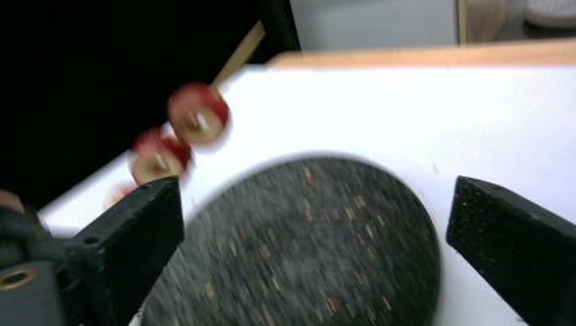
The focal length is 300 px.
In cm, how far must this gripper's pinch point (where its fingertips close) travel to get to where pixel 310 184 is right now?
14.6

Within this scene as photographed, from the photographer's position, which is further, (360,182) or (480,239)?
(360,182)

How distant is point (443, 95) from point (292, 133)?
0.170 metres

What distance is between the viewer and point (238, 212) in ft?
0.877

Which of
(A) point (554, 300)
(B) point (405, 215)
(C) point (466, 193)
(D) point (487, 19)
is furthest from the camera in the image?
(D) point (487, 19)

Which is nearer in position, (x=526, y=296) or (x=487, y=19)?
(x=526, y=296)

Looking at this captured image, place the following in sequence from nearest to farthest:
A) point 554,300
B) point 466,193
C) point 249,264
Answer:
point 554,300
point 466,193
point 249,264

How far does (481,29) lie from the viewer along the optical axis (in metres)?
1.323

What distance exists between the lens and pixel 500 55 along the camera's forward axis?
33.0cm

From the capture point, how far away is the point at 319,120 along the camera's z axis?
0.364m

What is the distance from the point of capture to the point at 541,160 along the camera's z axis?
204 mm

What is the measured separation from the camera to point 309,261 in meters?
0.207

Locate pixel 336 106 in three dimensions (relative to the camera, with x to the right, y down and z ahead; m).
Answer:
(0.062, -0.071, 0.375)

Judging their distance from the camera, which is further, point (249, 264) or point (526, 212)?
point (249, 264)

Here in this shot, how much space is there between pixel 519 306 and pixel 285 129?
0.325 m

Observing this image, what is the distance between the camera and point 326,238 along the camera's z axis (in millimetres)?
214

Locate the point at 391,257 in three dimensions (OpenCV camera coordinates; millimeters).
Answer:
(64, 58, 179)

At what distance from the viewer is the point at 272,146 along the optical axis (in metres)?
0.361

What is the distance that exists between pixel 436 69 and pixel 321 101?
144 millimetres

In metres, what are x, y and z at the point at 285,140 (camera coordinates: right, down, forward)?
(-0.002, -0.027, 0.360)

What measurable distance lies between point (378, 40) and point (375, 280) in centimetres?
146.0

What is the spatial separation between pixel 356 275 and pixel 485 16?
159.6 cm

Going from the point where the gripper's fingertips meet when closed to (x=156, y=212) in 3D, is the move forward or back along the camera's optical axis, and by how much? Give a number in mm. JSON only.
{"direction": "back", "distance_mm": 36}

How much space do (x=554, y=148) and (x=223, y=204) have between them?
264 millimetres

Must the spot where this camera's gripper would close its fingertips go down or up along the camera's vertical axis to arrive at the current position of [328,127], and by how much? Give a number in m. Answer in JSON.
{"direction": "up", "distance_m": 0.048}

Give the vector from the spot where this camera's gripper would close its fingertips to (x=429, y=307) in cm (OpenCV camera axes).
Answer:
(6.2, 6.5, 3.2)

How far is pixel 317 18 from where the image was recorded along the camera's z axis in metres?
1.517
